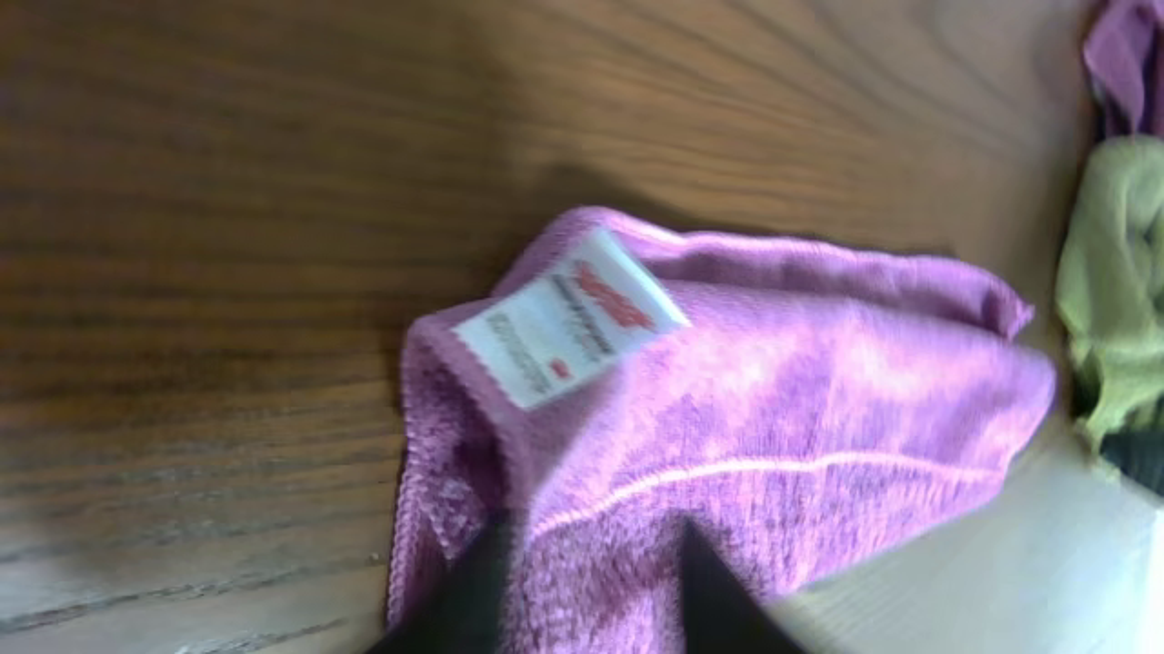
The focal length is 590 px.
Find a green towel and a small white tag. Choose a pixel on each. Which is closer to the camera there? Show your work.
Green towel: at (1110, 293), depth: about 36.8 cm
Small white tag: at (595, 307), depth: about 10.4 cm
Compare the depths: 10.4 < 36.8
Closer: small white tag
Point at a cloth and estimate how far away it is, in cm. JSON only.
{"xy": [819, 420], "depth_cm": 20.5}
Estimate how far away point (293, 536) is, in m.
0.12
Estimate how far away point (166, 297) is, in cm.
10.2
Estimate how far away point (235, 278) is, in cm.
10.9
